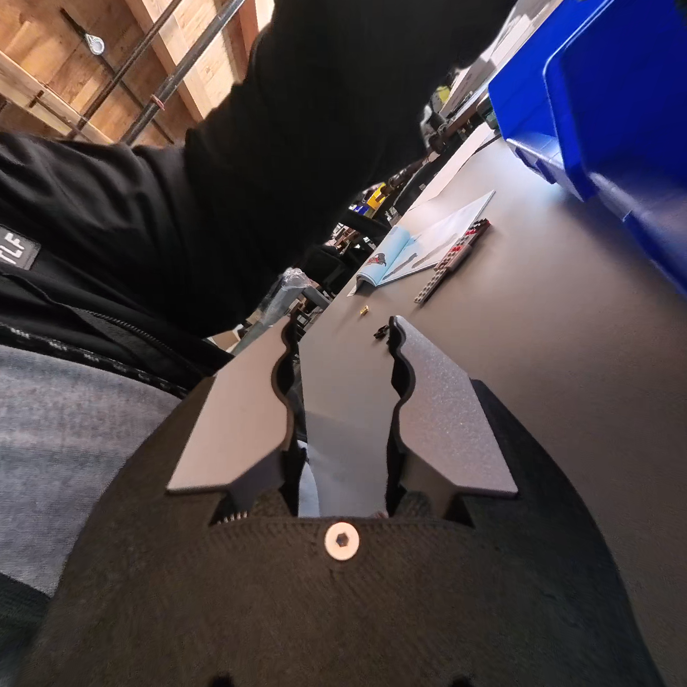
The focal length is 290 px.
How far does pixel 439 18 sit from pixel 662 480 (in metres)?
0.205

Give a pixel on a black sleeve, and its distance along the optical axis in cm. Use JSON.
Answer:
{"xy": [260, 167], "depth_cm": 21.9}

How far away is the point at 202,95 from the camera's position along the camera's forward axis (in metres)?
3.584

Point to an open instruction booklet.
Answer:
[420,241]

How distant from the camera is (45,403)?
0.189m

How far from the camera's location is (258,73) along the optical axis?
0.603ft

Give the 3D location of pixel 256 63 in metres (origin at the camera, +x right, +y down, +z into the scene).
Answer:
(-0.056, -0.180, 0.185)

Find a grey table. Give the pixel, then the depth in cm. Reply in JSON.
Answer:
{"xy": [520, 371], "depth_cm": 16.8}

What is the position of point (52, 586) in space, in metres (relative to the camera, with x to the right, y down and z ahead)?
(-0.145, 0.121, 0.144)

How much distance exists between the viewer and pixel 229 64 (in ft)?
13.315

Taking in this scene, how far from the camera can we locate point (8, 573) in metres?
0.138

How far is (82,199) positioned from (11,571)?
0.878ft

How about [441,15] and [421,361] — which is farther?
[441,15]

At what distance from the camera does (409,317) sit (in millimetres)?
336

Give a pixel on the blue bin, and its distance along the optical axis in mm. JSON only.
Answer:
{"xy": [602, 111], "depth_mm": 138}

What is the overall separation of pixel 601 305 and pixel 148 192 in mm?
347

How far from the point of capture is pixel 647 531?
0.092 m

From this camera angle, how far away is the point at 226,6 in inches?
105.02

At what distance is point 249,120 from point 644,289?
0.851ft

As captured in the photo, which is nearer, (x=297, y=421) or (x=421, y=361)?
(x=421, y=361)
